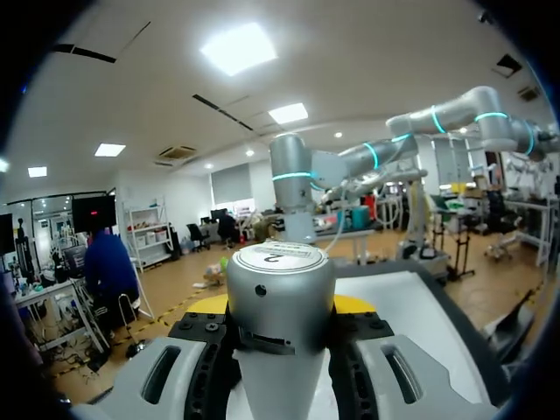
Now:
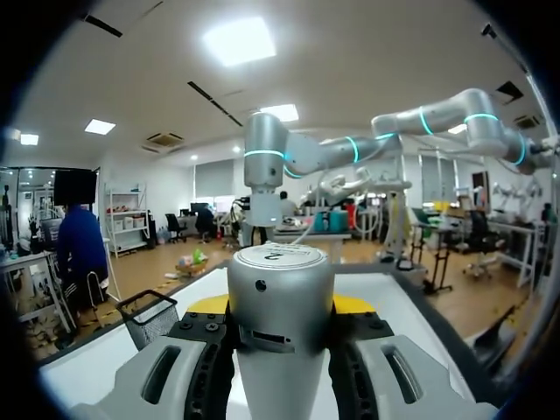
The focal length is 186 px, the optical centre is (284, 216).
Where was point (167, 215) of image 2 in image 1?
[188, 226]
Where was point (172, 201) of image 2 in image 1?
[192, 211]
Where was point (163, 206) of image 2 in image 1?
[183, 216]
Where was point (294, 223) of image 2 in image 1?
[318, 223]
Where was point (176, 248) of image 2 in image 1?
[200, 256]
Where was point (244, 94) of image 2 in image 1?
[251, 100]
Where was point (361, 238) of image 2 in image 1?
[383, 228]
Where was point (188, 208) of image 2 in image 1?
[209, 216]
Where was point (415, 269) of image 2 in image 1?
[438, 257]
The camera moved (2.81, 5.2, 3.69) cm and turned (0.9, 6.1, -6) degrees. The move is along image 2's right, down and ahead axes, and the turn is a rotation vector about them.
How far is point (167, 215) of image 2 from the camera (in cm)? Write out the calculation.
In image 1: (188, 226)
Lens distortion: too large to triangulate
Depth by eye ≈ 455.1 cm
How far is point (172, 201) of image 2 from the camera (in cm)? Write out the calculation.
In image 1: (192, 211)
Lens distortion: too large to triangulate
Depth by eye ≈ 488.4 cm
